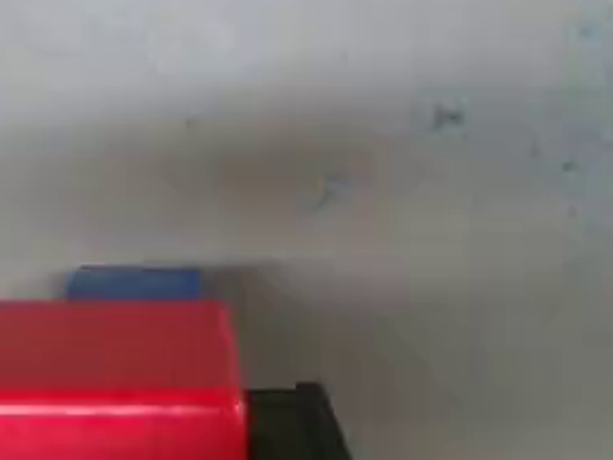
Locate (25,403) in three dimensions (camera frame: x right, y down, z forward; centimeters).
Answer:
(-3.7, 2.3, 12.0)

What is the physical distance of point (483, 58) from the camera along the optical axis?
233mm

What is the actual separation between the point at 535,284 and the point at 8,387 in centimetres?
15.5

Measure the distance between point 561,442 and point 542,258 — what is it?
0.154 feet

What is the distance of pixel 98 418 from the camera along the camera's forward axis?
4.77 inches

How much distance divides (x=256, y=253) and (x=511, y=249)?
6.3cm

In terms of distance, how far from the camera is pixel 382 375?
9.60 inches

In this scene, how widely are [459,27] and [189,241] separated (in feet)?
0.279

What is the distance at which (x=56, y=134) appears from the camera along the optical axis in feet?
0.738

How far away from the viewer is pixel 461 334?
24.4 centimetres

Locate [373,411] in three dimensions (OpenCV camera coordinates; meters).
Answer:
(0.016, 0.045, 0.245)

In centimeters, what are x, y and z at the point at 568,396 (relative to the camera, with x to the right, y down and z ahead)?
(6.4, 4.1, 25.0)

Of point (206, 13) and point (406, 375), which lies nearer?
point (206, 13)

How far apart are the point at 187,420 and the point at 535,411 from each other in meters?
0.147

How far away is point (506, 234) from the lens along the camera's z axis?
0.241 m

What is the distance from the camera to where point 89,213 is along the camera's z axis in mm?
229

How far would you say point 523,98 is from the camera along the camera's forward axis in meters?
0.236

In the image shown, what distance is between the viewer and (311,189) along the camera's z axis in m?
0.234

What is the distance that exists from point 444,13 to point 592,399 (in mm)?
103
